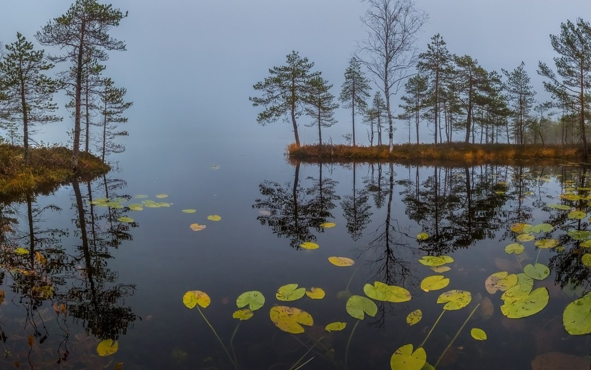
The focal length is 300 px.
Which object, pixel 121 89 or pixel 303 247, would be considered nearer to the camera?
pixel 303 247

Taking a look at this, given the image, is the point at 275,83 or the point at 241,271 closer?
the point at 241,271

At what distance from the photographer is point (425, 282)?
3565mm

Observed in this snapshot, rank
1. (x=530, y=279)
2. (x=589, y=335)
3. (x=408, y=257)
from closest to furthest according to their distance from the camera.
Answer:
(x=589, y=335) → (x=530, y=279) → (x=408, y=257)

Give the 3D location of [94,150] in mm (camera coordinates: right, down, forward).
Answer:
(-18338, -3201, 27447)

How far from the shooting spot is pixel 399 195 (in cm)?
919

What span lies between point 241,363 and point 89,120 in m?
20.9

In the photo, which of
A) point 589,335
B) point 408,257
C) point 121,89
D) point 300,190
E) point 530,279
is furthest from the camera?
point 121,89

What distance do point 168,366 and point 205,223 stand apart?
4252mm

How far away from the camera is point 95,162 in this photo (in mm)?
16733

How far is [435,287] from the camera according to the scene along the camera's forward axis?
3444 mm

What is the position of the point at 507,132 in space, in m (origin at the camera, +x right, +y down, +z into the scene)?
(31.65, -7.86, 43.24)

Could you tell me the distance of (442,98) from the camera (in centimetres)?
2862

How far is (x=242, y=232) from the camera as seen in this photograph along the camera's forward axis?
590cm

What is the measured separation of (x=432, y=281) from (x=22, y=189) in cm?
1264

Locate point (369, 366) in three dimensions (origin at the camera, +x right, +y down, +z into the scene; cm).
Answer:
(58, 140, 233)

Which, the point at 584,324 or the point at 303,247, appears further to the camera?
the point at 303,247

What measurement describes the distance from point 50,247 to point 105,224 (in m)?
1.36

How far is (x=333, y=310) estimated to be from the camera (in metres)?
3.10

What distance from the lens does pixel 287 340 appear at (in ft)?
8.69

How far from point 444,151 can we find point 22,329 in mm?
24174

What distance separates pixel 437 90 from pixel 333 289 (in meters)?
27.4

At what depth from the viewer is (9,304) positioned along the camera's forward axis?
3.21 m
